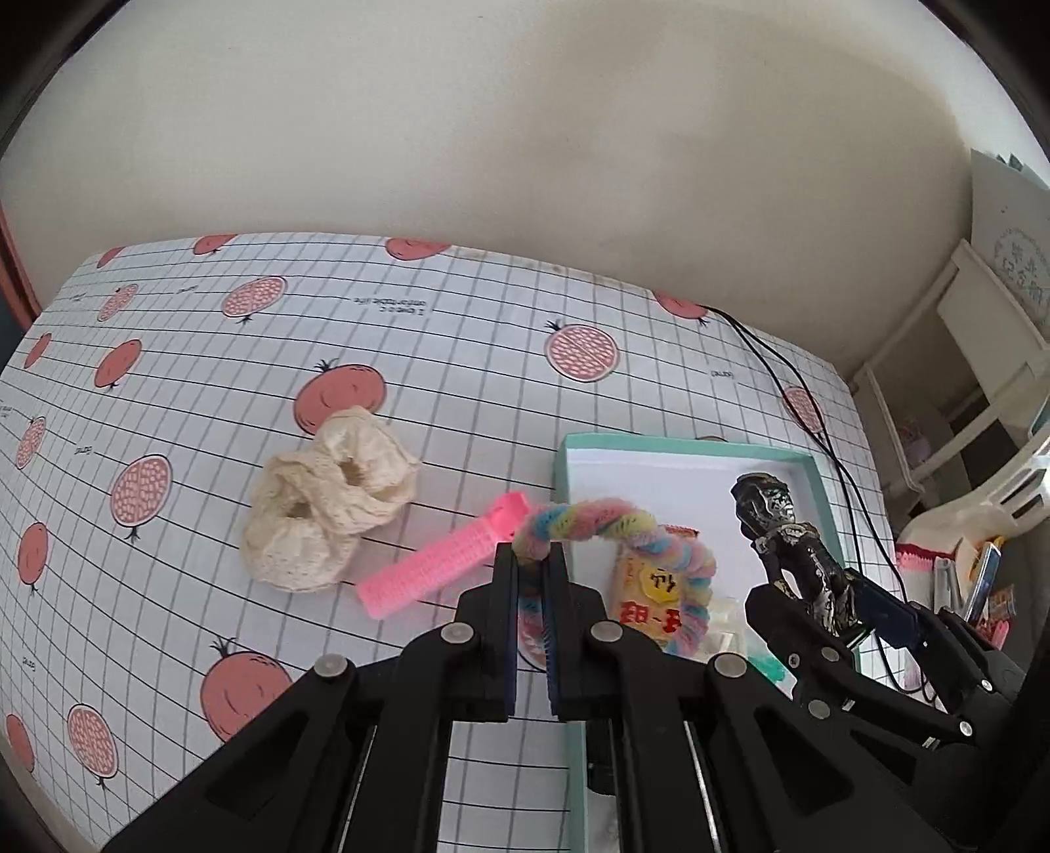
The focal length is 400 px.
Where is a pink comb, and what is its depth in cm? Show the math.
Location: (428, 569)
Endpoints: (438, 541), (460, 576)
Apparent size = sqrt((460 - 438)^2 + (576 - 541)^2) = 41 px
Actual size ≈ 2.2 cm
Distance = focal length * actual size / apparent size = 400 * 2.2 / 41 = 21.5 cm
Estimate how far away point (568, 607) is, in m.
0.089
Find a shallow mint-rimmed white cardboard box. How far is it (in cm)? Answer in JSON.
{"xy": [683, 481], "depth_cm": 28.3}
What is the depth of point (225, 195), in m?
0.366
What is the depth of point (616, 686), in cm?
6.8
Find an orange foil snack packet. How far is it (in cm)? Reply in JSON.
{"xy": [647, 594], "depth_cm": 20.2}
